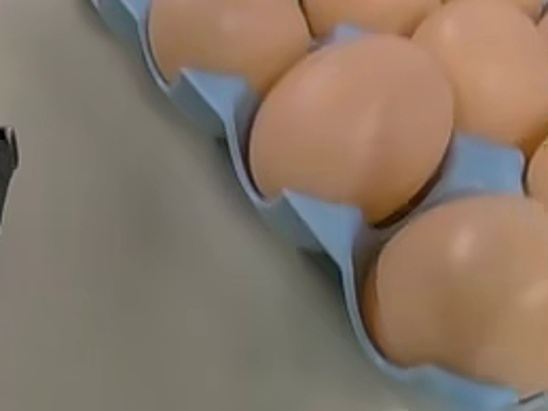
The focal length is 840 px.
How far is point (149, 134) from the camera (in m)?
0.237
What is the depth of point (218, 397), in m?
0.166
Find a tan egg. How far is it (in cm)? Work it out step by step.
Location: (350, 130)
Edges: (265, 101), (448, 144)
Size in the image = sqrt((448 - 265)^2 + (144 - 101)^2) = 188 px
Real size: about 4.3 cm
Depth = focal length * real size / size in the image = 840 * 4.3 / 188 = 19.2 cm
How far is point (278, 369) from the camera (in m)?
0.174
